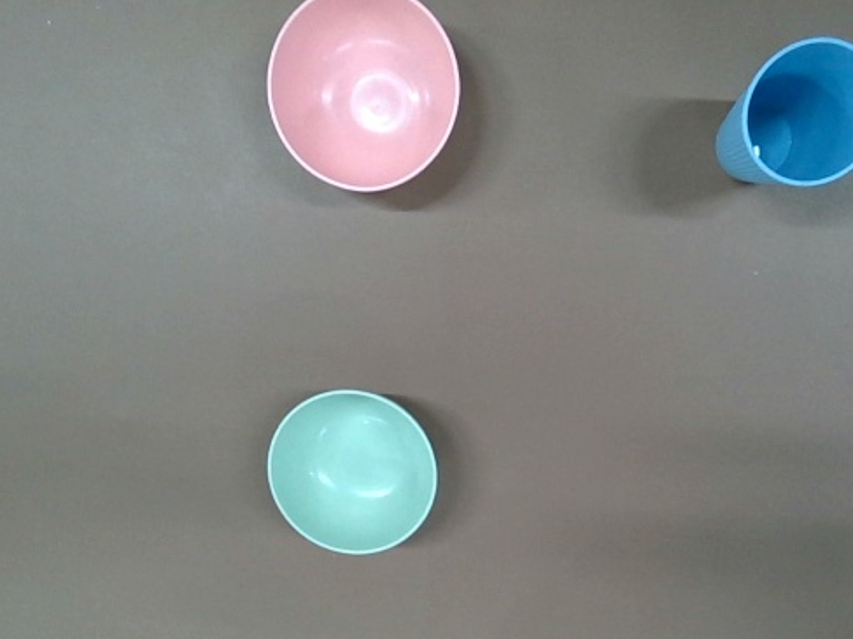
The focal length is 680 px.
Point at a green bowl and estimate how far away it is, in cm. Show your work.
Pixel: (349, 466)
Edges: (268, 472), (437, 472)
Span in pixels = 437 − 268 = 169 px
Actual span ≈ 13.7 cm
Depth = focal length × actual span ÷ span in pixels = 680 × 13.7 ÷ 169 = 55.1 cm
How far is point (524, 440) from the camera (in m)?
0.571
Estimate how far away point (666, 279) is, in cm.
53.2
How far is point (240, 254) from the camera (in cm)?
55.2
